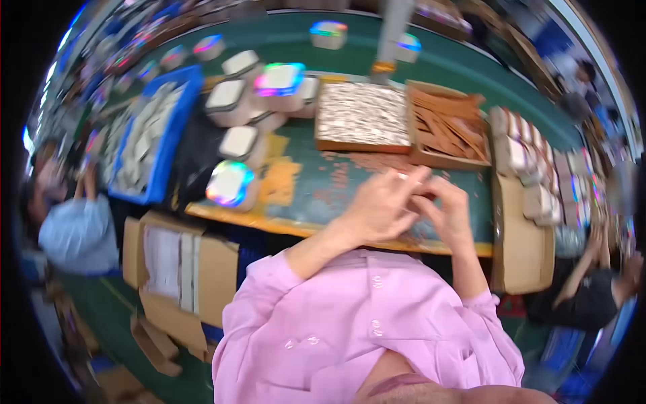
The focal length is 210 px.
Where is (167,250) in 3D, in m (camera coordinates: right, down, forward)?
(-0.659, 0.181, 0.606)

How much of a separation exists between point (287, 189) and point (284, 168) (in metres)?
0.048

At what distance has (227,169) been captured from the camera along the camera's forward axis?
368 millimetres

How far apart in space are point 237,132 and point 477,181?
57.8 centimetres

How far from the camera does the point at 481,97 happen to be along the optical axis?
370mm

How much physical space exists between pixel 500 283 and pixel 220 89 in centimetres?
75.4

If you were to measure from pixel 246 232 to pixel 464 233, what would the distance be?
76.3 cm

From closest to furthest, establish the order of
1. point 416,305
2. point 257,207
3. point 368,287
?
point 416,305 < point 368,287 < point 257,207

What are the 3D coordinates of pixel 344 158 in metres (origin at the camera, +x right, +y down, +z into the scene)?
(0.022, -0.101, 0.446)

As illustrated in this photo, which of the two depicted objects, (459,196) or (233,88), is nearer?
(459,196)

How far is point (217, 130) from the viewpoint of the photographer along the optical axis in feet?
1.286

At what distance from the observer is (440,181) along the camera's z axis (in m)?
0.278

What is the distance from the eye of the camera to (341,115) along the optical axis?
402 millimetres

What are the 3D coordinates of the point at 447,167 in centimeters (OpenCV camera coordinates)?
(26.9, -8.8, 43.4)

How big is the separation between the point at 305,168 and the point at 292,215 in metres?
0.105

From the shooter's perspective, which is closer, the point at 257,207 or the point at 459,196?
the point at 459,196

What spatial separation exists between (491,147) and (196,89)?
814 millimetres

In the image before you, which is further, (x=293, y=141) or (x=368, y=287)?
(x=293, y=141)

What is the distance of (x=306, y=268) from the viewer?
0.302 m

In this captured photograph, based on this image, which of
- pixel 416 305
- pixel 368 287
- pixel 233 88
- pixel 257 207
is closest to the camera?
pixel 416 305

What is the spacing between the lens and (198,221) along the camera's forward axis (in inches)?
23.51

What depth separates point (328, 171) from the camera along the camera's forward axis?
43.6 centimetres

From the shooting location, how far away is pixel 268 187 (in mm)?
437
